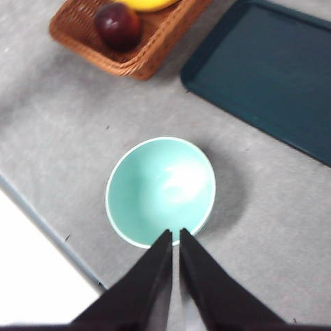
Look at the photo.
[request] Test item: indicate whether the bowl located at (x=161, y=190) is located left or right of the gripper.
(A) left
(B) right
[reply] (A) left
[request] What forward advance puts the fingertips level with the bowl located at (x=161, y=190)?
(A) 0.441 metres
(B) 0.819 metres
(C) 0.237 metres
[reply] (C) 0.237 metres
